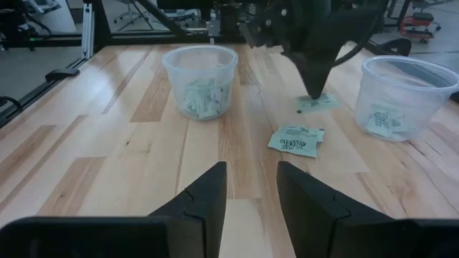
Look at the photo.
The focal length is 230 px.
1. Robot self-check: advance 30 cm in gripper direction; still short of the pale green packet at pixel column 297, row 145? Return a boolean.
False
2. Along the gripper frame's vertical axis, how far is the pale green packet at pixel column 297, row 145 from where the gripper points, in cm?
7.1 down
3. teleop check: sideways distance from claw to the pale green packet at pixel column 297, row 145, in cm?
7.6 to the right
